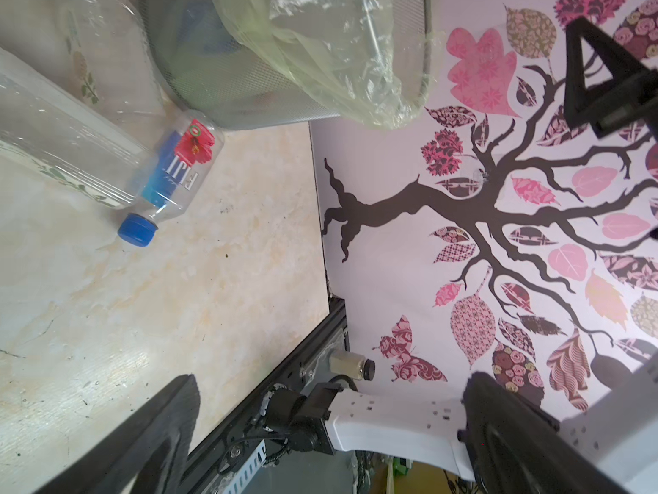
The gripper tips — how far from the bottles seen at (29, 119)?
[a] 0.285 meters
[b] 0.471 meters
[a]
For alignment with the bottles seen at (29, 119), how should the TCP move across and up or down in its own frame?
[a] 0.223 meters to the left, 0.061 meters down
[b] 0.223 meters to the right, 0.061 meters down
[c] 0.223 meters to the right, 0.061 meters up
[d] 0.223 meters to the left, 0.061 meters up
[d]
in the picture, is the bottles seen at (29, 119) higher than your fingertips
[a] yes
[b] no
[a]
